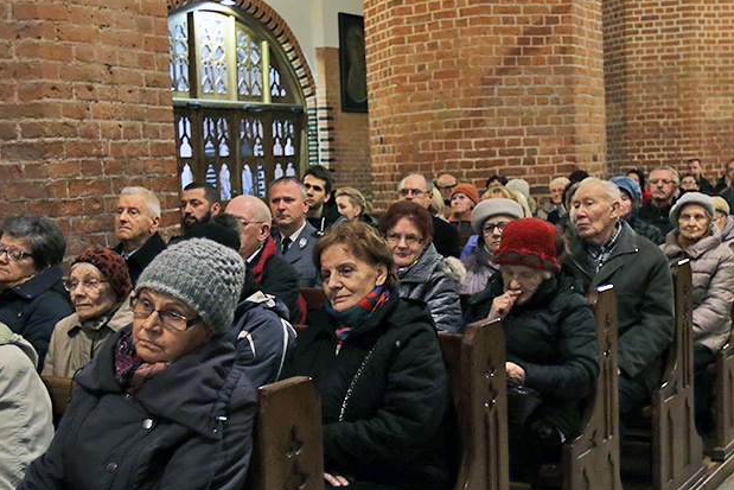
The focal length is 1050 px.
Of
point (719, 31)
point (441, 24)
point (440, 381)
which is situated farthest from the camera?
point (719, 31)

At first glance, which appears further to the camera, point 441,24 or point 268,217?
point 441,24

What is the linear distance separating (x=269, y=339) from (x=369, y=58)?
662 centimetres

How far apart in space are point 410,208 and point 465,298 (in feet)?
2.40

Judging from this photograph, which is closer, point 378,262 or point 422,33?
point 378,262

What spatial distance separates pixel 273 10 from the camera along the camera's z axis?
16.6 m

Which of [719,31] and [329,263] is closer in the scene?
[329,263]

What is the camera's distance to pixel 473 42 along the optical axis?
8749mm

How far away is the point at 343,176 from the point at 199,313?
1494 centimetres

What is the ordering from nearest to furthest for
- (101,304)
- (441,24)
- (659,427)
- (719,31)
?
(101,304)
(659,427)
(441,24)
(719,31)

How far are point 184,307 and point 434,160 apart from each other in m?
6.62

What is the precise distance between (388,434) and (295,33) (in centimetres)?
1458

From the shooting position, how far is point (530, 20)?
28.7 ft

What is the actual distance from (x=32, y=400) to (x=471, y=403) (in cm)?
130

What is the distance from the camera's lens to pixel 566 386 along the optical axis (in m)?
3.87

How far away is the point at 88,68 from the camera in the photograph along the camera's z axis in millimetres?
5186

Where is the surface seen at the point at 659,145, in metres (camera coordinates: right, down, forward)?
(3.86, -1.31, 13.77)

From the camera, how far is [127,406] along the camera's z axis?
8.23 ft

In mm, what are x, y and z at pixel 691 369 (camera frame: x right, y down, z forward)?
(1587, 607, 5054)

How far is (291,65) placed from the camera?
1724 cm

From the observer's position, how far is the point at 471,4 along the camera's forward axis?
28.5 feet

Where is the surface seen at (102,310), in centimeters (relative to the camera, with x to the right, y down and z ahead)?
(-97, 24, 384)

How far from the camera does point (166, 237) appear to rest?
18.4 feet
